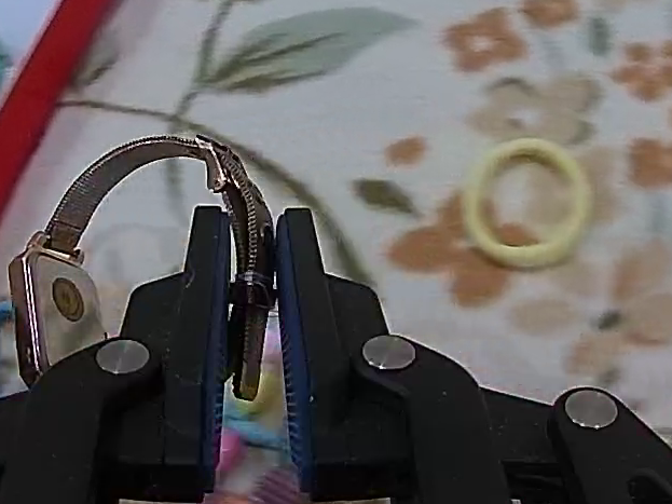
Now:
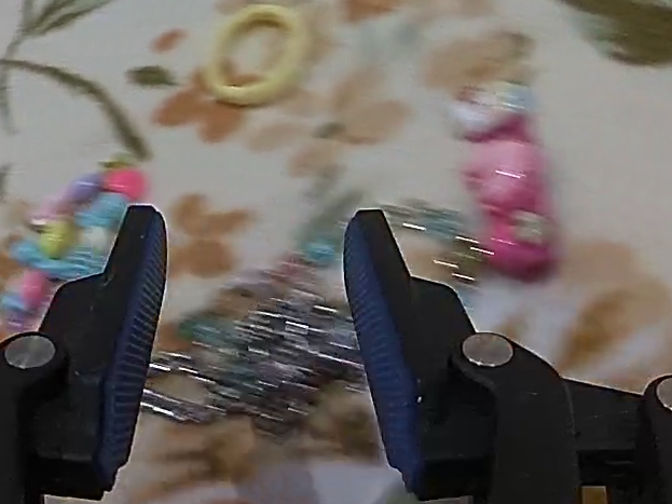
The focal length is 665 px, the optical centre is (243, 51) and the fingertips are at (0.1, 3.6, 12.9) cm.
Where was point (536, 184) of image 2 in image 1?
out of view
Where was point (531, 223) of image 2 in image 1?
out of view
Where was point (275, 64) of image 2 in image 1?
[549, 220]
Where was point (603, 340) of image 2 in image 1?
out of view
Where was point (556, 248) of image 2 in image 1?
out of view
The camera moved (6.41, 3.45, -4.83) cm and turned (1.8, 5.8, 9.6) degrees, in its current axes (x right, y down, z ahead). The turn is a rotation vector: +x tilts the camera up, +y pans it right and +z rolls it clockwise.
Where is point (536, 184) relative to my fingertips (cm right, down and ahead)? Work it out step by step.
Match in image 1: out of view, so can't triangulate
Depth ≈ 15.0 cm
Right of the camera ≈ 7.2 cm
Down from the camera ≈ 3.3 cm
From the fingertips = (right, down, depth) − fingertips = (7.2, 3.3, 15.0) − (0.1, 3.6, 12.9) = (7.1, -0.3, 2.1) cm
Between the fingers? no
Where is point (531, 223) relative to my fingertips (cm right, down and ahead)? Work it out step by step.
Match in image 1: out of view, so can't triangulate
Depth ≈ 14.1 cm
Right of the camera ≈ 6.7 cm
Down from the camera ≈ 4.0 cm
From the fingertips = (right, down, depth) − fingertips = (6.7, 4.0, 14.1) − (0.1, 3.6, 12.9) = (6.6, 0.4, 1.2) cm
Between the fingers? no
